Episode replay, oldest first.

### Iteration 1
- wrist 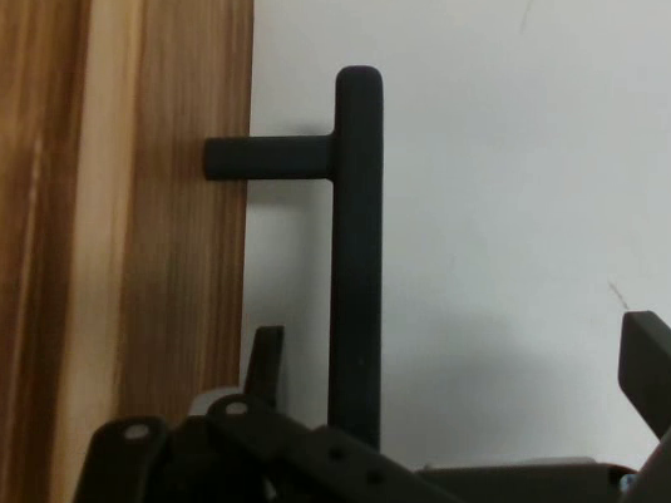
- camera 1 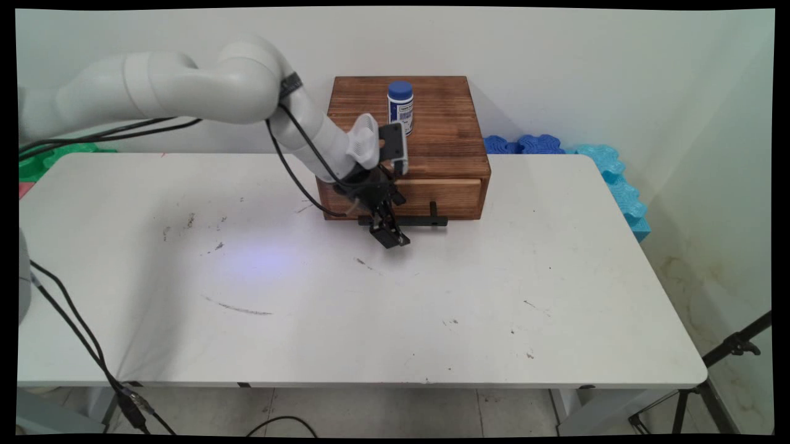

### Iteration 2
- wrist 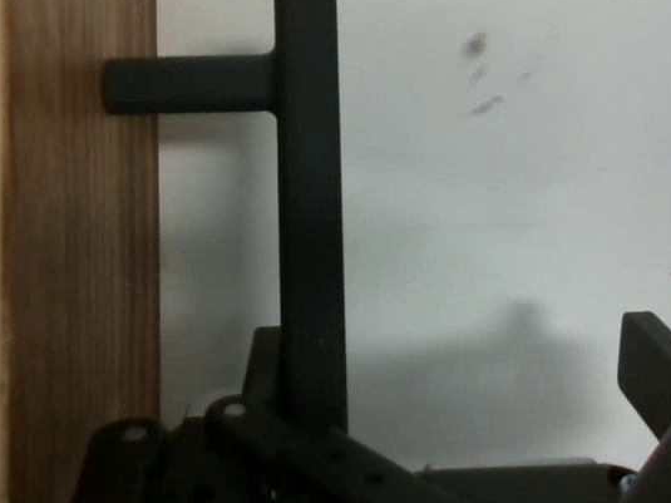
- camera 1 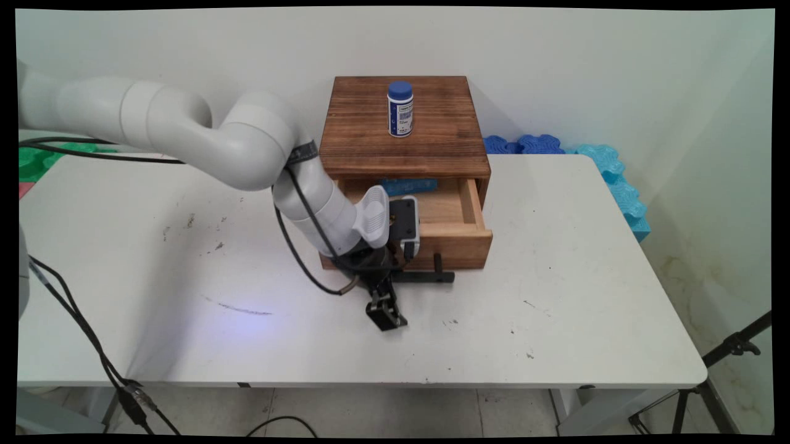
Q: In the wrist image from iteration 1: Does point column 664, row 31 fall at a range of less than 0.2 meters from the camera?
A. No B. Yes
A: A.
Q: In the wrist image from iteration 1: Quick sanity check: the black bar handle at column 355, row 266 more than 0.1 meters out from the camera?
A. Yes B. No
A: A.
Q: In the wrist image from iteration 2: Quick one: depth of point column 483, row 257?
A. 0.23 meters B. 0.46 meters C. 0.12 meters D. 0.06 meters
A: A.
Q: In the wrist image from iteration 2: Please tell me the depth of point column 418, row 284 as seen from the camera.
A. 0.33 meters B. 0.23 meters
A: B.
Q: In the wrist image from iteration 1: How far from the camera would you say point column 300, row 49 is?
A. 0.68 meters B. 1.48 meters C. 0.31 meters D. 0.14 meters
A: C.
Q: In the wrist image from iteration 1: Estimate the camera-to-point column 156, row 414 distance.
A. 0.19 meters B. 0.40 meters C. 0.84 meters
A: A.
